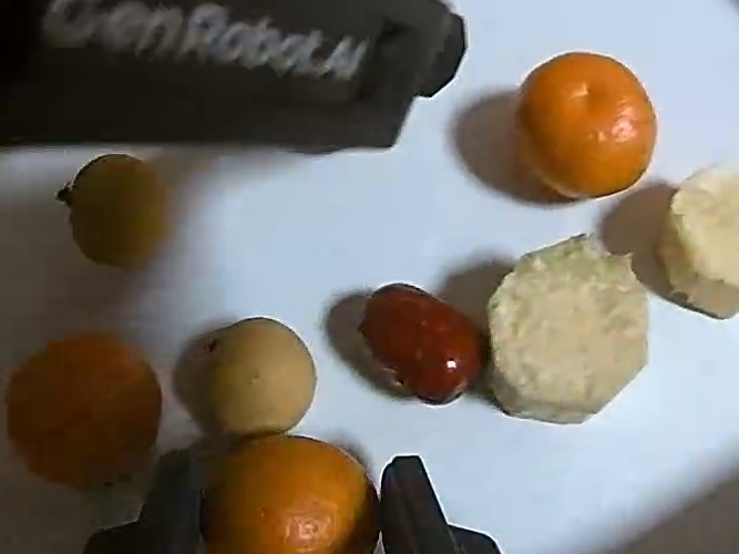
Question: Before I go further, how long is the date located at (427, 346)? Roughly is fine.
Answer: 27 mm

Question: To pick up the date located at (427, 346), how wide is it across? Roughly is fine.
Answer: 18 mm

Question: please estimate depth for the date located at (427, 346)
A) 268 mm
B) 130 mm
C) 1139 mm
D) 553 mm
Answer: B) 130 mm

